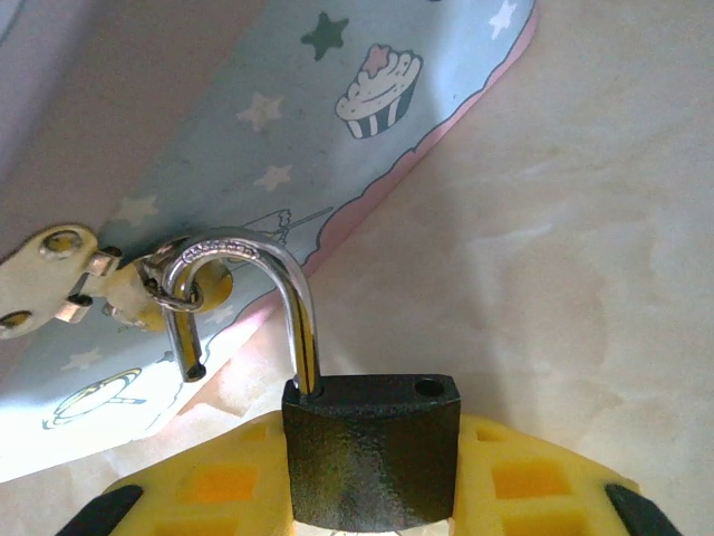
Operator: Find the real distance, not the image one, between the padlock located at <374, 447> and the shackle located at <240, 251>. Answer in inches.
Robot: 1.6 inches
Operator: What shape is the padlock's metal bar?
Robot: It is curved like a hook or an upside-down U.
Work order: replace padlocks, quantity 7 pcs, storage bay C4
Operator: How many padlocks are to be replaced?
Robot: 7 pcs
Operator: distance from camera to the shackle located at <240, 251>? Answer in inches.
Robot: 2.8 inches
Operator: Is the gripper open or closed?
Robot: The gripper is closed on the body of the padlock.
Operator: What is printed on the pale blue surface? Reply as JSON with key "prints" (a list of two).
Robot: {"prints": ["stars", "cupcake"]}
